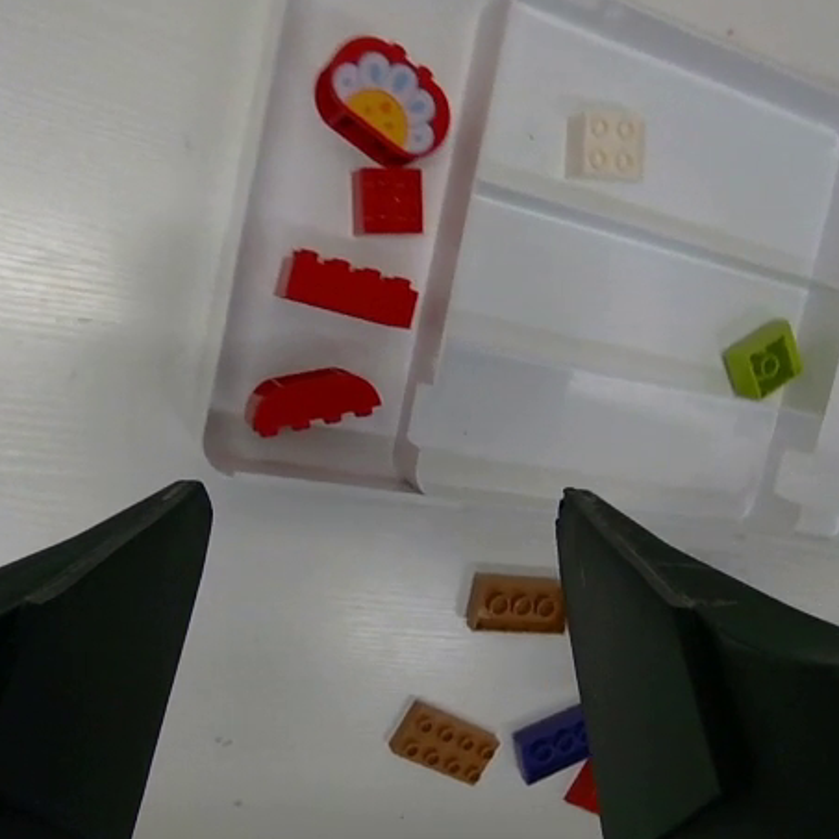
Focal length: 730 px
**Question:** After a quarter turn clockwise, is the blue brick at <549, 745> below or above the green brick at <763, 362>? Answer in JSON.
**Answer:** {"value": "above"}

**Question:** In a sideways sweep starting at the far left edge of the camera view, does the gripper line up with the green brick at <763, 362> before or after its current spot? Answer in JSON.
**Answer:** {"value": "after"}

